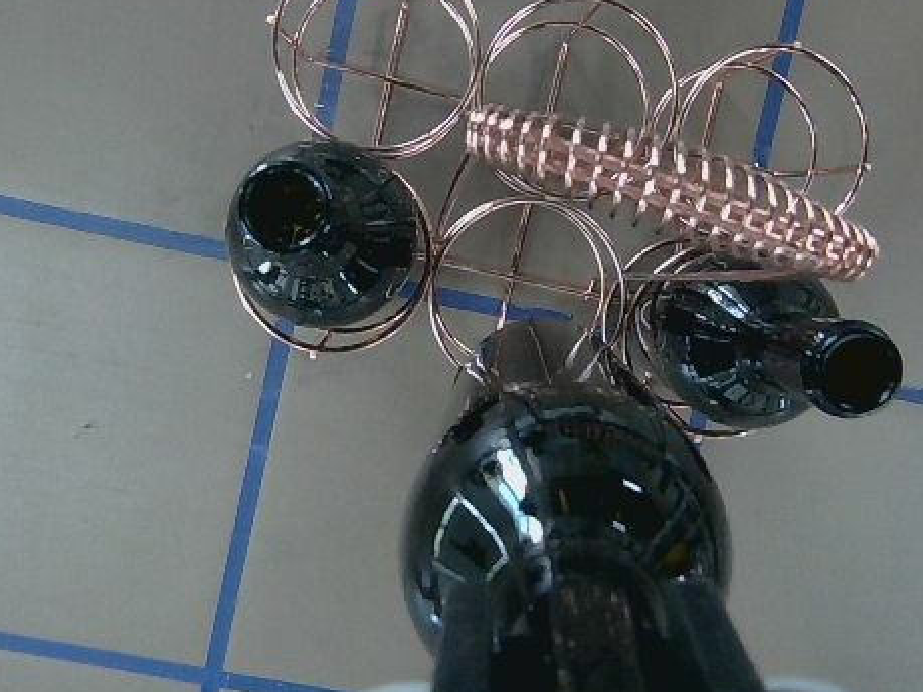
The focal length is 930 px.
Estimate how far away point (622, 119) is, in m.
0.507
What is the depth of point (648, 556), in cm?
16.2
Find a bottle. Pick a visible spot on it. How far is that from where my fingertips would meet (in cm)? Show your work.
Where the fingertips would meet: pixel (581, 639), depth ≈ 16.0 cm
Bottle: pixel (320, 230), depth ≈ 25.3 cm
Ahead = object depth - fingertip depth = 25.3 - 16.0 = 9.3 cm
Right of the fingertips ≈ -6.5 cm
Down from the fingertips ≈ -7.6 cm
Straight-line distance = sqrt(ahead^2 + right^2 + down^2) = sqrt(9.3^2 + (-6.5)^2 + (-7.6)^2) = 13.7 cm
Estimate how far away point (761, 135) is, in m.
0.513
